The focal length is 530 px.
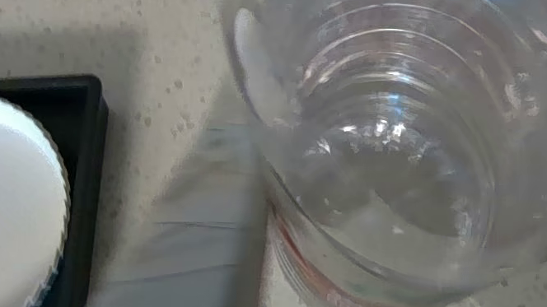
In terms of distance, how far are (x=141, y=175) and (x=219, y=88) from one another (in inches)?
1.72

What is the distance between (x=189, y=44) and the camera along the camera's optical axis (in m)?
0.21

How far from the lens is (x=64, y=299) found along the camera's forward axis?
17.6 cm

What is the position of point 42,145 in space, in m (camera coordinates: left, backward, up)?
(0.072, -0.180, 0.003)

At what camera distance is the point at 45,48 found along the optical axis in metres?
0.21

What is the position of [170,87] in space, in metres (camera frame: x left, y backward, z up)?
(0.038, -0.206, 0.025)

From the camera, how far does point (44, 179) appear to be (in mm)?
179

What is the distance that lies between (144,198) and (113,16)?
0.238 ft

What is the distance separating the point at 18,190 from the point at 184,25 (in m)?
0.08

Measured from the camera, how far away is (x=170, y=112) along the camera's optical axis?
0.20 m

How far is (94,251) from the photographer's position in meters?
0.19

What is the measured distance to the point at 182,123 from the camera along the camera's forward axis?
0.20 m

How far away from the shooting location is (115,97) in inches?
8.14

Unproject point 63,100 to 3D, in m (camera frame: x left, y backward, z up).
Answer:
(0.071, -0.195, 0.019)

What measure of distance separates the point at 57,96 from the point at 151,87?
3.1 centimetres

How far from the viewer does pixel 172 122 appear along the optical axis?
201 mm
